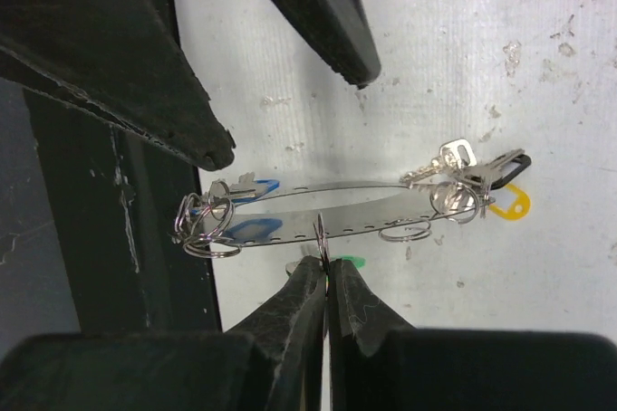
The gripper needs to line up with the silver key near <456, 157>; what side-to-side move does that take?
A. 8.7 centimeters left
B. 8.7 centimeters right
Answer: B
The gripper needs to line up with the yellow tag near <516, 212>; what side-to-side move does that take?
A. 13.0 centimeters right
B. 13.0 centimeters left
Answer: A
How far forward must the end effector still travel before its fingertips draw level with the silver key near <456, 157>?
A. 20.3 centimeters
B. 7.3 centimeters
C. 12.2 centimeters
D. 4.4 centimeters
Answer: C
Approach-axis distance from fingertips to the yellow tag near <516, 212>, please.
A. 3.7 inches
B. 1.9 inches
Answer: A
